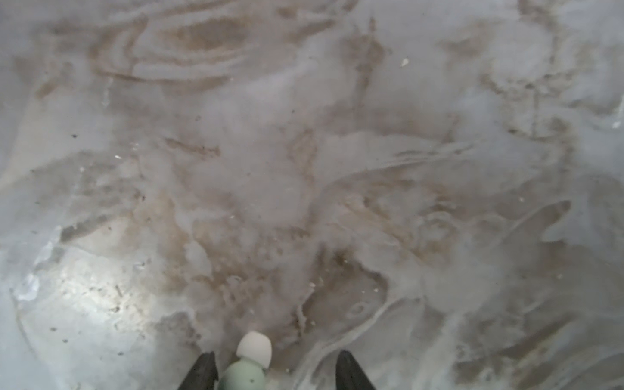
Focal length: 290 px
Q1. Give me the range from the camera to pixel (83, 112). Roughly is fine.
A1. 9 centimeters.

Q2. Say the depth of pixel (355, 44). Roughly is fine.
A2. 11 centimeters.

Q3. How far do you reckon pixel (83, 112) is from pixel (610, 203)? Roughly is fine.
A3. 22 centimeters.

Q4. What distance separates pixel (89, 227) from the camera? Roughly is fine.
A4. 9 centimeters.

Q5. how far away is pixel (578, 190) from the camera in this shot
Roughly is fine.
A5. 15 centimeters.

Q6. Which of pixel (610, 203) and pixel (186, 179) is at the front, depth-wise?
A6. Pixel (186, 179).

Q7. Could you tell me how far apart pixel (89, 227) and pixel (355, 44) really are? Roughly is fine.
A7. 11 centimeters.

Q8. Determine whether pixel (0, 55) is positioned at a distance of less than 3.7 centimeters from the camera.
A8. Nope.

